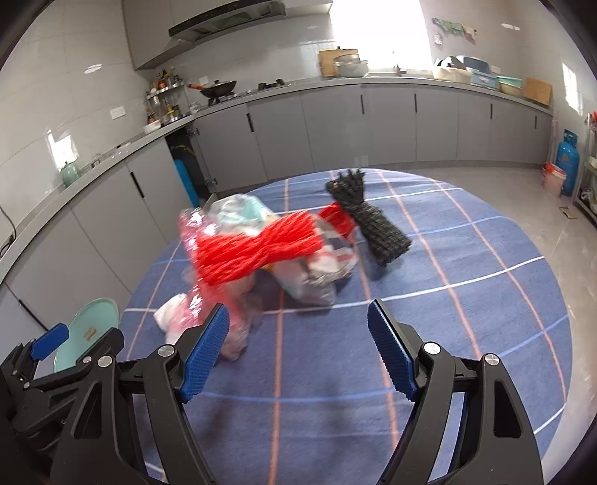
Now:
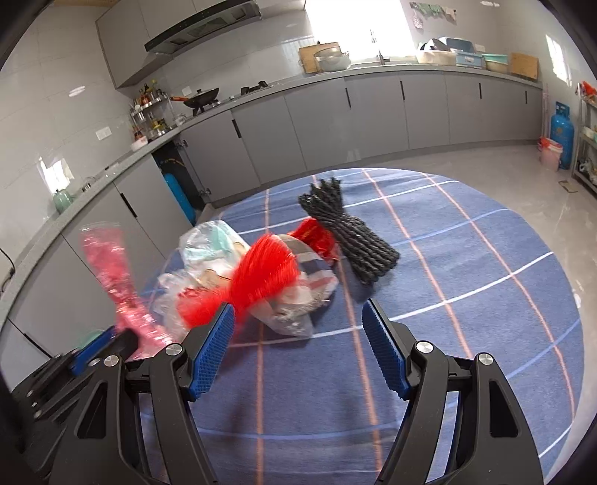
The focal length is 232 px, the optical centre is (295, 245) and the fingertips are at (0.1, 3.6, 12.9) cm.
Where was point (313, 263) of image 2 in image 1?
[337, 240]
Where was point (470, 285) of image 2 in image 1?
[470, 275]
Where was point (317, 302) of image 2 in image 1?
[342, 273]
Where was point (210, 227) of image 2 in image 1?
[243, 199]
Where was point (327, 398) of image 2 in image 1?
[345, 362]
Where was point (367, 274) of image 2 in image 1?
[383, 253]
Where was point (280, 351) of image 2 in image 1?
[300, 318]
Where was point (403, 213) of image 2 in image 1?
[413, 211]
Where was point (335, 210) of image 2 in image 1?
[357, 198]
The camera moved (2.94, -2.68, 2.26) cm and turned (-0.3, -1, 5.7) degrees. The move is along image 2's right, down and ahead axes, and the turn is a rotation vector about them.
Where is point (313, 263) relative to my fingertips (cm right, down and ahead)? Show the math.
Same point in image 1: (337, 240)
Lens distortion: small
Without the rotation = (337, 240) rotated by (0.3, 1, -5.7) degrees = (340, 234)
Shift in y = 234 - 263 = -29 px
Pixels from centre = 234 - 245 = -11 px
Depth = (focal length · move down - pixels from centre · move ahead) / shift = (232 · (-2.68) - (-11) · 2.26) / (-29) = (-621.76 - (-24.86)) / (-29) = -596.9 / (-29) = 20.6 cm
Right of the camera = (x - centre x) · depth / focal length = (313 - 295) · 20.6 / 232 = 1.6 cm
Down from the camera = (y - centre y) · depth / focal length = (263 - 245) · 20.6 / 232 = 1.6 cm
From the fingertips = (right, down, depth) - fingertips = (1.6, 1.6, 20.6) - (0.1, 3.6, 12.9) = (1.5, -2.0, 7.7) cm
Would closing now pinch that exact spot? no
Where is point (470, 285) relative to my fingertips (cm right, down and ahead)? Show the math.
Same point in image 1: (470, 275)
Lens distortion: too large to triangulate
Depth by eye ≈ 17.2 cm
Right of the camera ≈ 16.9 cm
Down from the camera ≈ 3.9 cm
From the fingertips = (right, down, depth) - fingertips = (16.9, 3.9, 17.2) - (0.1, 3.6, 12.9) = (16.8, 0.3, 4.3) cm
Would closing now pinch that exact spot? no
